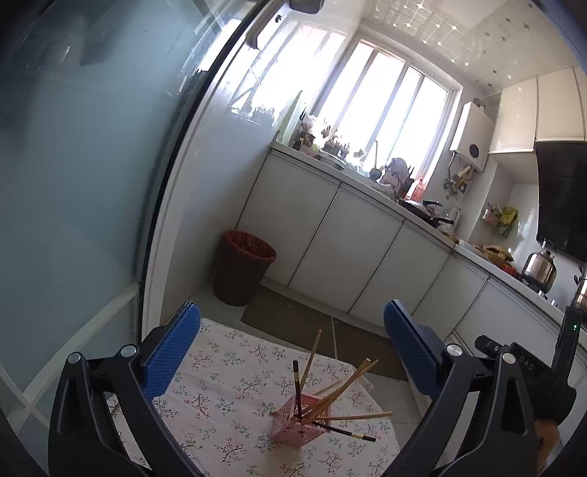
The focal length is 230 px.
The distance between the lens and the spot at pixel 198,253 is 82 centimetres.
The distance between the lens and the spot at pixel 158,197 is 25 centimetres.
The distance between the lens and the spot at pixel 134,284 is 28 centimetres.
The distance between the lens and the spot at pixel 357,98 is 158 centimetres.
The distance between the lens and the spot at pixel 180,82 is 18 centimetres.
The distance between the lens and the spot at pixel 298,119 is 130 centimetres.
